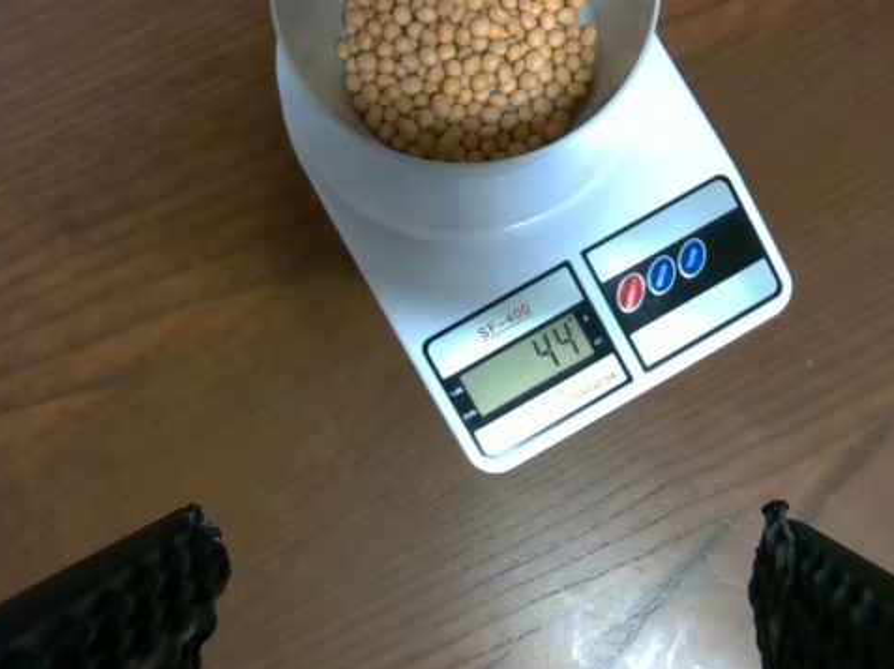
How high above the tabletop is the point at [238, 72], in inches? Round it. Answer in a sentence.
Its height is 0 inches.
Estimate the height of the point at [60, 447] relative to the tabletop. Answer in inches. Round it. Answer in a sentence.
Its height is 0 inches.
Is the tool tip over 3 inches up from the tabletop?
Yes
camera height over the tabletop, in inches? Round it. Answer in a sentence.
The camera is at 10 inches.
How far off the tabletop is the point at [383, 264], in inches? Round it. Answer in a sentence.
It's 1 inch up.
